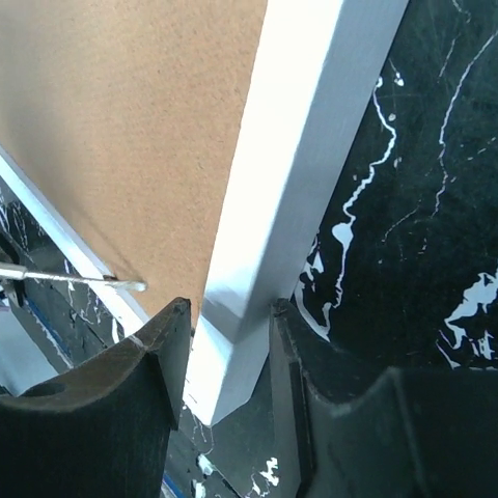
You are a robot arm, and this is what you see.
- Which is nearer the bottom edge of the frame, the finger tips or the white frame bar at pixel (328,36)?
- The finger tips.
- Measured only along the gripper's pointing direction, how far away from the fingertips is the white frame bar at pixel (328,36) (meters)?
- 0.009 meters.
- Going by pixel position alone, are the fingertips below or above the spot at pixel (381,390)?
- Above.
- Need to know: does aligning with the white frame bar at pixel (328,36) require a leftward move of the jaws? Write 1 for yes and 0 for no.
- 0
